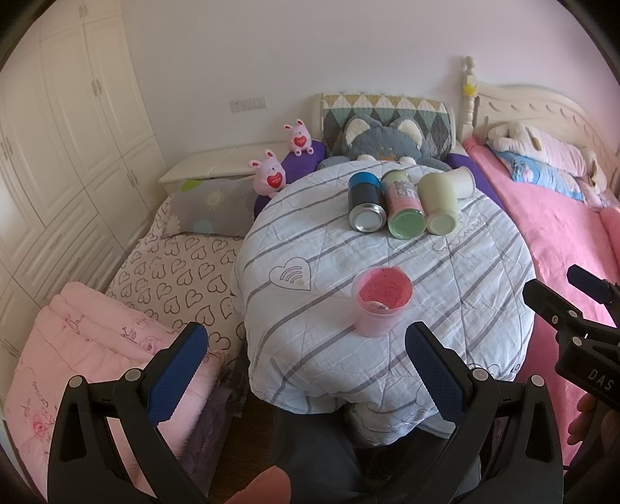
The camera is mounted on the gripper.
Imagine walking toward the camera from a point far beyond both objects along its line of sight. Which would you reach first, the cream cup at <440, 201> or the grey cat plush?
[1] the grey cat plush
[2] the cream cup
[1]
First claim: the grey cat plush is not nearer the camera than the pink-and-green jar. Second claim: the pink-and-green jar is not nearer the camera than the grey cat plush. Which is accurate, the first claim or the second claim?
[1] the second claim
[2] the first claim
[2]
